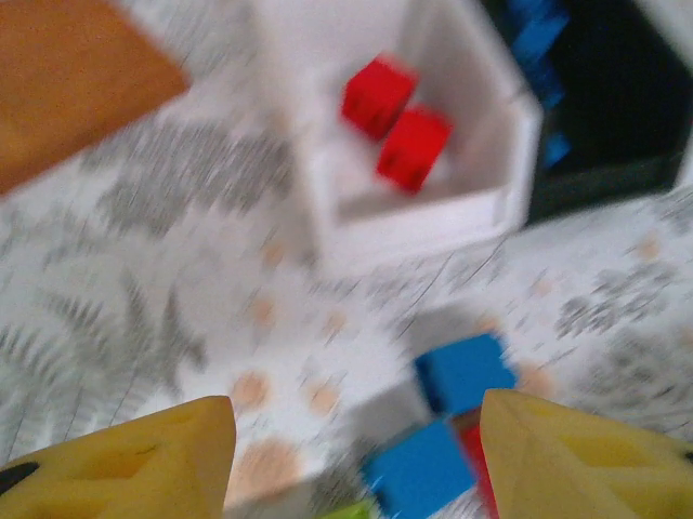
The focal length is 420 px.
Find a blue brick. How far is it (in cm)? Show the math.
Location: (419, 475)
Endpoints: (378, 499), (460, 452)
Size in pixels = √((460 - 378)² + (499 - 452)²) = 95 px
True size ≈ 4.3 cm
Depth = focal length × true size / size in pixels = 420 × 4.3 / 95 = 19.0 cm
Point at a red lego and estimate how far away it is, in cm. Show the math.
Location: (379, 92)
Endpoints: (356, 125), (398, 64)
Size in pixels = √((398 - 356)² + (125 - 64)²) = 74 px
True size ≈ 4.6 cm
Depth = focal length × true size / size in pixels = 420 × 4.6 / 74 = 26.1 cm
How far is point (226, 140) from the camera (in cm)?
27.3
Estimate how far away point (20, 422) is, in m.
0.198
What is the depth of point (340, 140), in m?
0.285
